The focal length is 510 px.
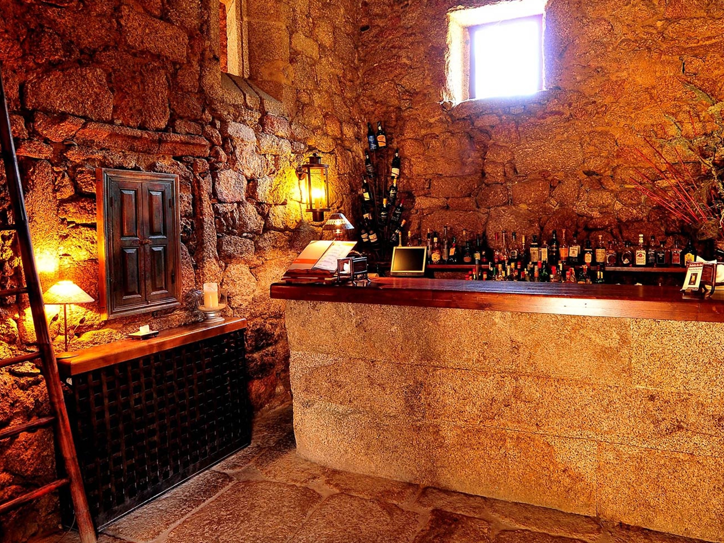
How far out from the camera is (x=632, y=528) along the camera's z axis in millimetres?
2179

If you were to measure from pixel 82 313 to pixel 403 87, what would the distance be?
3425 millimetres

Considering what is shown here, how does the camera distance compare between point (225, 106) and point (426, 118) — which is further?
point (426, 118)

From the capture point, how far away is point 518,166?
14.6 feet

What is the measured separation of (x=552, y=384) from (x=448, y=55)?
11.4 feet

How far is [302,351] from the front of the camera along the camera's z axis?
2992mm

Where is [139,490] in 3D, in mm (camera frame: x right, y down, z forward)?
(-1111, 1103, 2717)

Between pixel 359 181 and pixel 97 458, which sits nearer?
pixel 97 458

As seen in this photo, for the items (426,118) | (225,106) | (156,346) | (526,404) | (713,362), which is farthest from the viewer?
(426,118)

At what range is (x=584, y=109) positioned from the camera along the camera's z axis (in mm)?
4127

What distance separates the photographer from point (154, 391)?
2.84 m

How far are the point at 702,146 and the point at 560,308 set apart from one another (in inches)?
97.9

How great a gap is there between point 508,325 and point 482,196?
97.6 inches

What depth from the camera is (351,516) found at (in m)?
2.45

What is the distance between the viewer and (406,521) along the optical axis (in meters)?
2.37

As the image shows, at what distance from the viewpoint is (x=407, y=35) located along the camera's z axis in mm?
4835

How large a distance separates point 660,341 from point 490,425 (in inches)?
34.9

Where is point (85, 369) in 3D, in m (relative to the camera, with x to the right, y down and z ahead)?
(-1.26, 0.45, 2.50)

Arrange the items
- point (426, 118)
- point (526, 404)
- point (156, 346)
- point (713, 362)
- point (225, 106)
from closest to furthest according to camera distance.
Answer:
point (713, 362) < point (526, 404) < point (156, 346) < point (225, 106) < point (426, 118)

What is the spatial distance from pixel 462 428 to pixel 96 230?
7.02 feet

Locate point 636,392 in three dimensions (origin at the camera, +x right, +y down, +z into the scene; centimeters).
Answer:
(120, 53, 213)

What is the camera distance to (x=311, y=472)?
9.59ft

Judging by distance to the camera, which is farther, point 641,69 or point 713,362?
point 641,69
